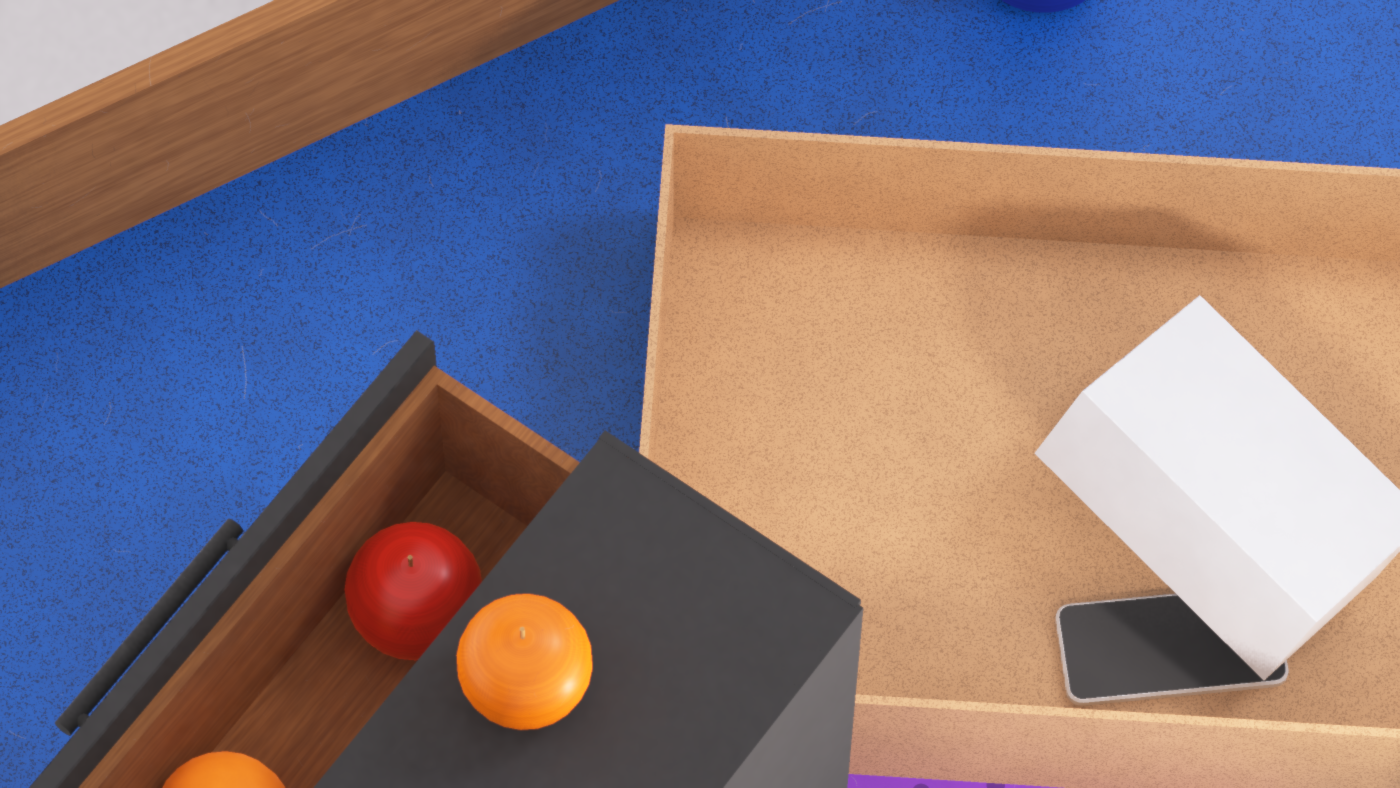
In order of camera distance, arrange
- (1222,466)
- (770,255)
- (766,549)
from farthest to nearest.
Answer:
(770,255) → (1222,466) → (766,549)

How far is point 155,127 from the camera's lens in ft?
10.345

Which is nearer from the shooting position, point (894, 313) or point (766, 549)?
point (766, 549)

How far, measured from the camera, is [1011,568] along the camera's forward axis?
123.48 inches

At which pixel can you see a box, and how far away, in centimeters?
(1228, 485), 303.1 centimeters

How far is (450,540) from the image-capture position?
8.501ft

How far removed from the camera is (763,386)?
3.194m

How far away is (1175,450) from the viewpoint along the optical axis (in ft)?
9.944

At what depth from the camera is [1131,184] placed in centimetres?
316.6

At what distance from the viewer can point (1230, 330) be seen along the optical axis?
3.105m

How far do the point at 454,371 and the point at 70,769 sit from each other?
0.795m

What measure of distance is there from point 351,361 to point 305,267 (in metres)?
0.078

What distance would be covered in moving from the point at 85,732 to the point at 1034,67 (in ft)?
3.553

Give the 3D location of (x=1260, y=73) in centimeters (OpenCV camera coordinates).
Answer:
(38.5, -22.0, 330.5)

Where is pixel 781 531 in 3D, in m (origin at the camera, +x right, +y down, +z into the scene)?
(0.053, 0.090, 3.147)

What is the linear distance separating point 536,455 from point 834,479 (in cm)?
62.5

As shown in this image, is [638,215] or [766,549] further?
[638,215]

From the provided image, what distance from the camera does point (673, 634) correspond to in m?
2.476
